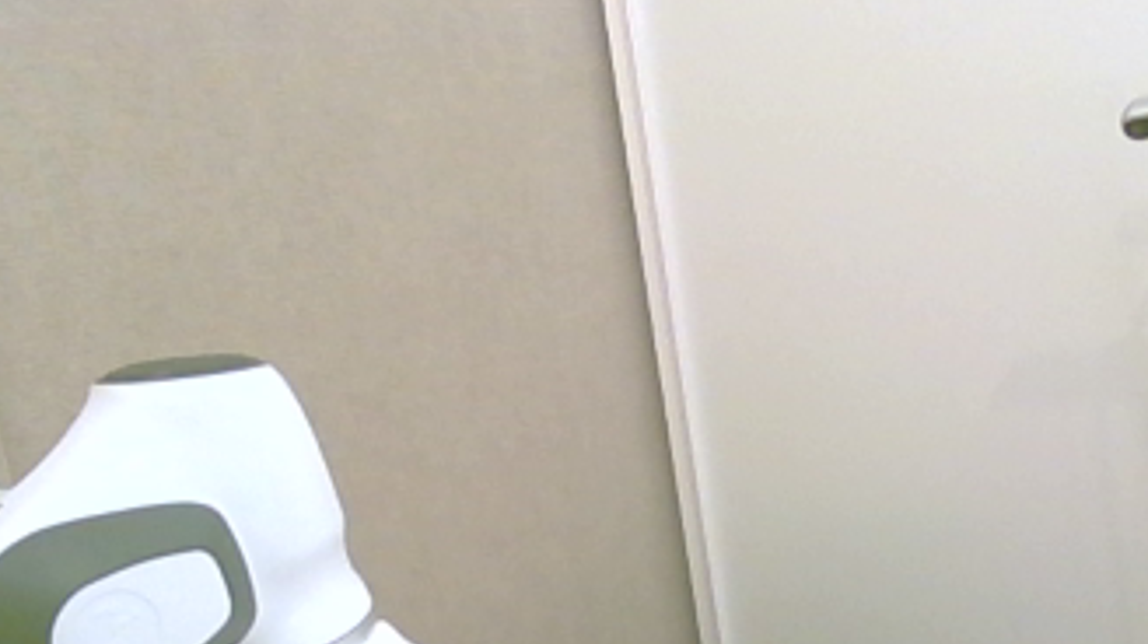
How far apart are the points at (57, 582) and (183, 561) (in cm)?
4.5
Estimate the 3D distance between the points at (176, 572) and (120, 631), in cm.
2.9
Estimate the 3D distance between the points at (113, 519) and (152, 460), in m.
0.033
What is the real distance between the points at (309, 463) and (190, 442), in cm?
5.1
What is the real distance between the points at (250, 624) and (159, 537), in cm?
5.7
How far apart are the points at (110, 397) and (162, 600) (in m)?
0.086
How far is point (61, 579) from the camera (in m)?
0.486
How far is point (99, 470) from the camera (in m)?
0.517
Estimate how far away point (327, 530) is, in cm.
58.4
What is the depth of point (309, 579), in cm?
58.0
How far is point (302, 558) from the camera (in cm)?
57.5
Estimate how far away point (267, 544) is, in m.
0.562
